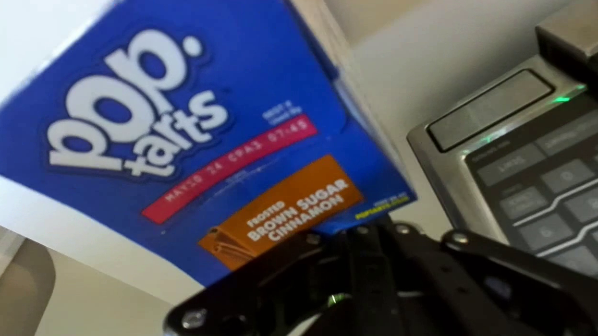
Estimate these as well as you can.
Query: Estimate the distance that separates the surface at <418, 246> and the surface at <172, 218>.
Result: 8.0 centimetres
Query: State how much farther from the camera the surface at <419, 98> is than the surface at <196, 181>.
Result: 14.4 centimetres
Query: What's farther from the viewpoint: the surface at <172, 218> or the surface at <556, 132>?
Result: the surface at <556, 132>
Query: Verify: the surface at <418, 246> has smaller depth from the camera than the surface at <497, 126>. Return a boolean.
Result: true
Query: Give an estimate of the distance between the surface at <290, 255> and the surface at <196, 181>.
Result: 3.7 centimetres
